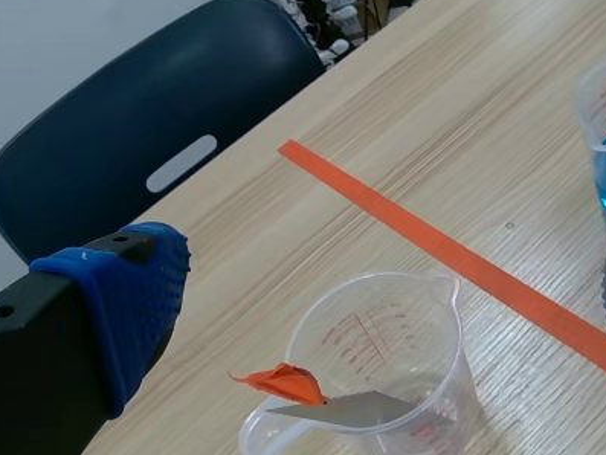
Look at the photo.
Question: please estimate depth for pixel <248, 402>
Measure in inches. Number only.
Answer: 16.1

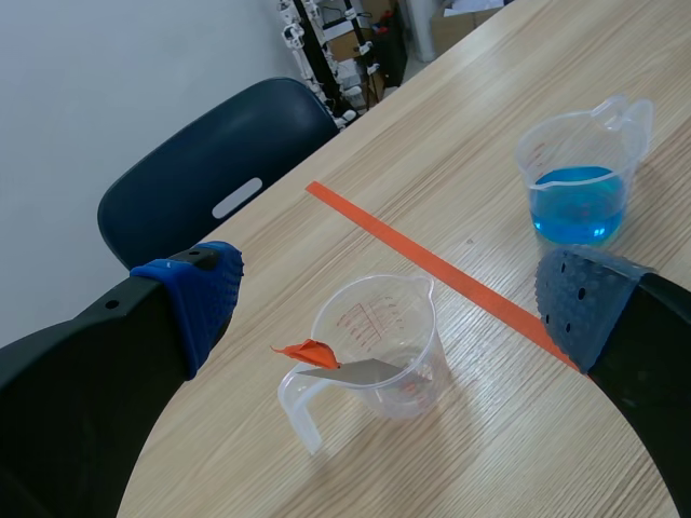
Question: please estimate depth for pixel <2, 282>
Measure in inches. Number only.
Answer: 32.8

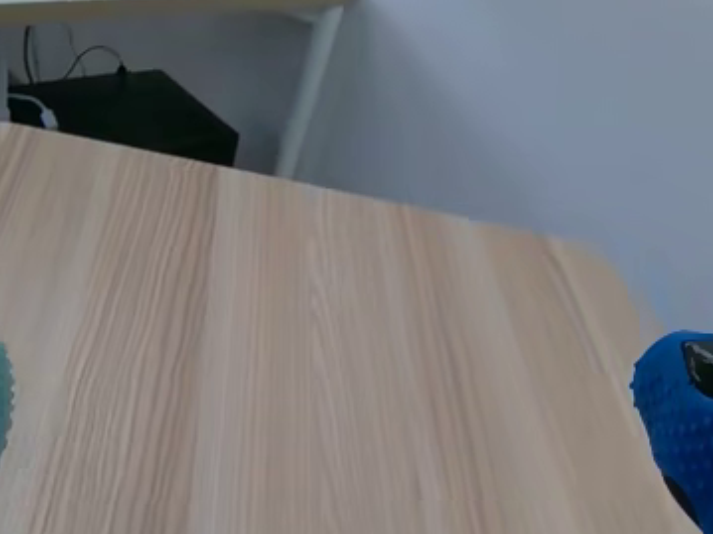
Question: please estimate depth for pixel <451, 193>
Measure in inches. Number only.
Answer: 48.0

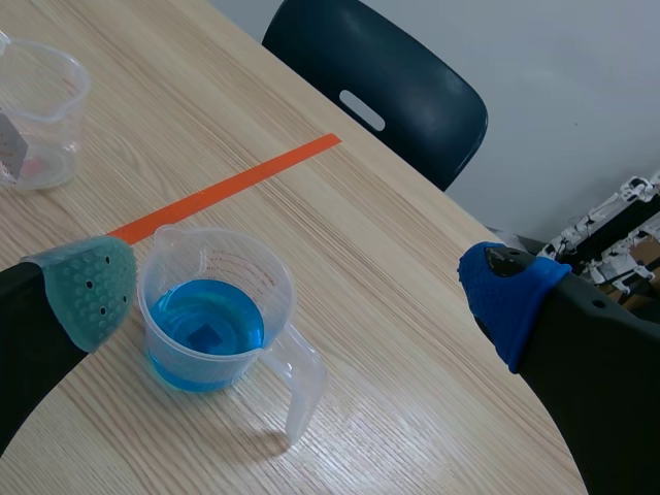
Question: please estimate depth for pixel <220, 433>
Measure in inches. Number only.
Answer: 10.8

